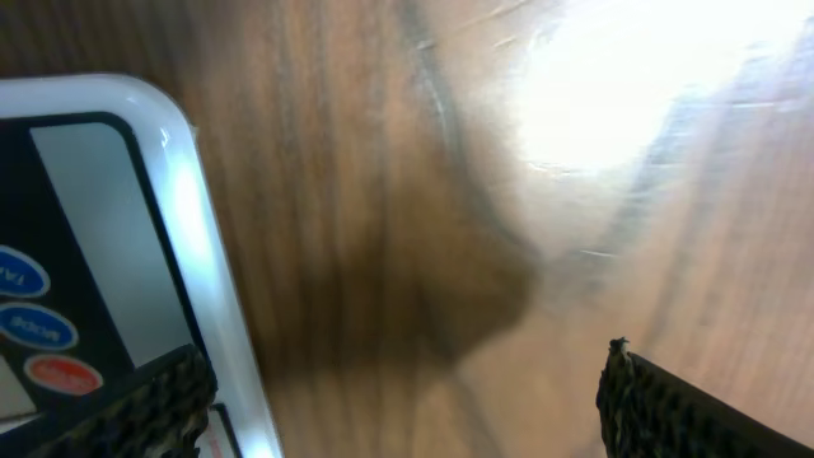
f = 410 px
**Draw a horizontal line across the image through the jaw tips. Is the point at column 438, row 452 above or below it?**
below

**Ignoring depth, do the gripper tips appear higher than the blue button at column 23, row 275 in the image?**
no

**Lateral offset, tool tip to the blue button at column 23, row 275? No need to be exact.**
3 inches left

